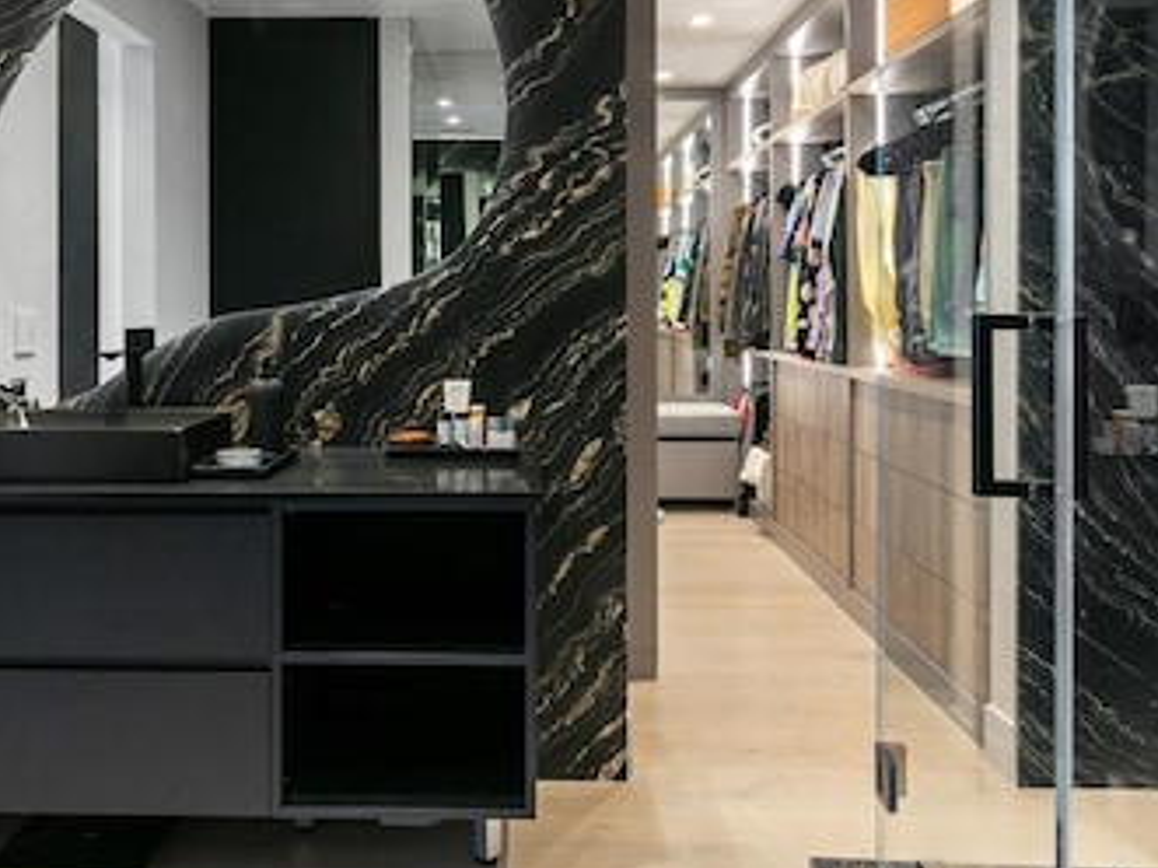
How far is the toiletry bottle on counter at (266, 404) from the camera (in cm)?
302.0
